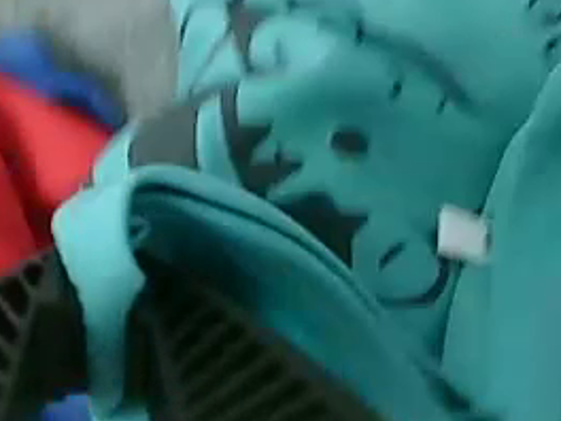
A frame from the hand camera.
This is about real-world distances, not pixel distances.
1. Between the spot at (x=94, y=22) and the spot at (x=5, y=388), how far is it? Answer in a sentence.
The Euclidean distance from the spot at (x=5, y=388) to the spot at (x=94, y=22) measures 26.1 centimeters.
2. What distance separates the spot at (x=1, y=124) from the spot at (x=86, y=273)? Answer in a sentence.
The spot at (x=86, y=273) lies at a distance from the spot at (x=1, y=124) of about 19.4 centimeters.
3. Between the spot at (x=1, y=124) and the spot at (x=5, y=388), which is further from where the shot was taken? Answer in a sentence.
Of the pair the spot at (x=5, y=388) and the spot at (x=1, y=124), the one farther out is the spot at (x=1, y=124).
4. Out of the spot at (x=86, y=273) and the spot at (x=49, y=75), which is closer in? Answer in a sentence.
For the spot at (x=86, y=273) versus the spot at (x=49, y=75), closer to the camera is the spot at (x=86, y=273).
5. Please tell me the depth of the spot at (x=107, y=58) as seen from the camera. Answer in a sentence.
Seen from the camera, the spot at (x=107, y=58) lies at a depth of 34.1 centimeters.
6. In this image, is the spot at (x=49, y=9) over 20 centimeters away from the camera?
yep
